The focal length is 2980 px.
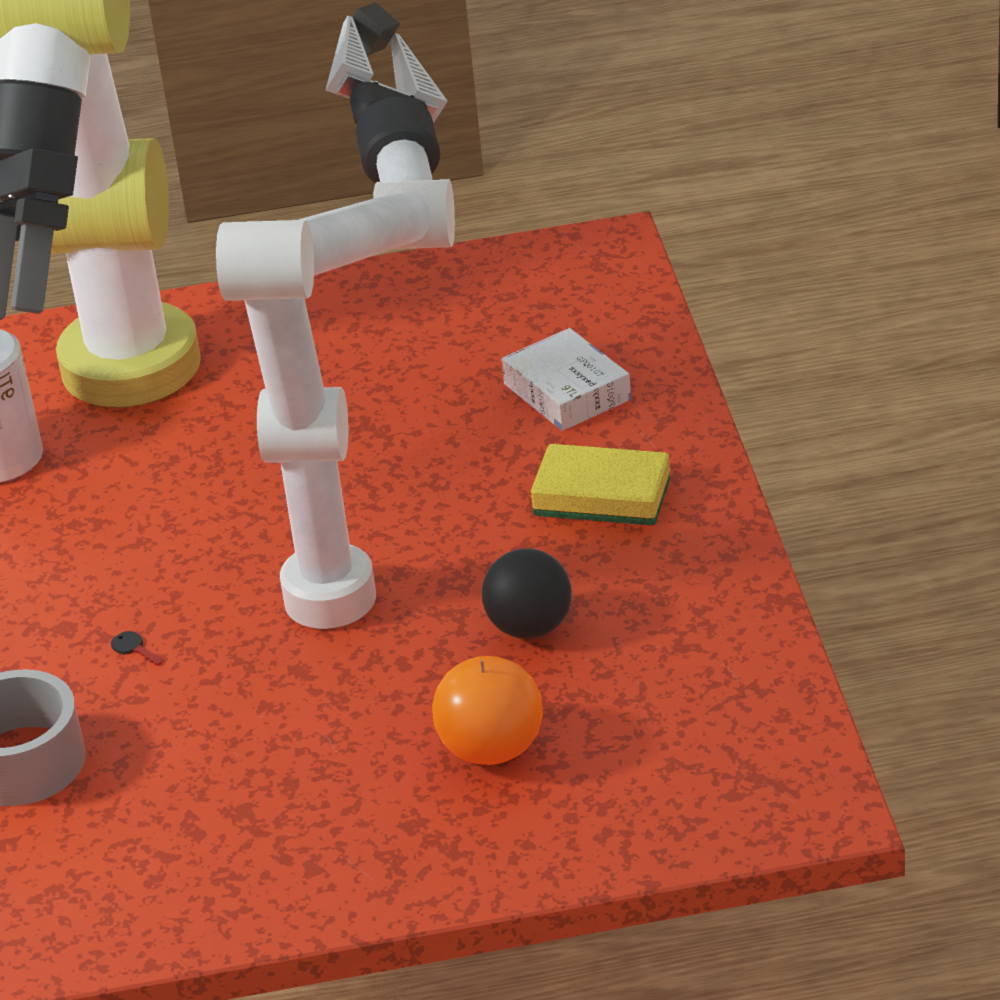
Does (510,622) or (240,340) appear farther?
(240,340)

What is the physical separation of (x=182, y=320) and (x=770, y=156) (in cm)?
153.5

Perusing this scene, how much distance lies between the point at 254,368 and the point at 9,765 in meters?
0.542

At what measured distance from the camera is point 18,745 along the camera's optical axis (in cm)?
208.5

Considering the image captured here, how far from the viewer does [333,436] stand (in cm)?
212.9

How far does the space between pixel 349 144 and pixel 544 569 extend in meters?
1.773

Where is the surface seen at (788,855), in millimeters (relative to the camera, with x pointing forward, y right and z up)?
(2001, 194, -239)

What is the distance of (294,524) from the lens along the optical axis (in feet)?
7.204

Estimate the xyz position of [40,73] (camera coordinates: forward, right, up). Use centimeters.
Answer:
(211.5, -32.6, 30.3)

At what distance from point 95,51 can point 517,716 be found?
0.567m

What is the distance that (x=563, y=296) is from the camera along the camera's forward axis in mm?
2563

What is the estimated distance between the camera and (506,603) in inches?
85.19

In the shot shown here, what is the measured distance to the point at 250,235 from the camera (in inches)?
79.00

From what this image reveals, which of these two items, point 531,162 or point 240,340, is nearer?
point 240,340

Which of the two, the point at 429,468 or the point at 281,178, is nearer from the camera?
the point at 429,468

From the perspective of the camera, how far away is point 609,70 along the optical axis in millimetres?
4110

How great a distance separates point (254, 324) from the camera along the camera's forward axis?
205.6 centimetres
